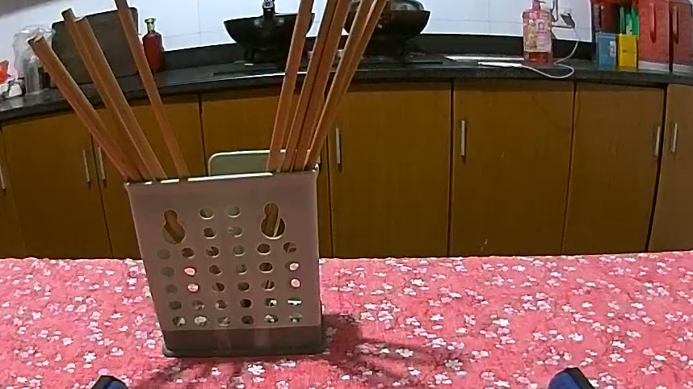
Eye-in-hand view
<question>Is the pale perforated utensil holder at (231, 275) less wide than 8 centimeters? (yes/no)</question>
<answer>No</answer>
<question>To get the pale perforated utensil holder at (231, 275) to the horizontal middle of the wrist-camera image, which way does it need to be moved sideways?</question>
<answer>Right</answer>
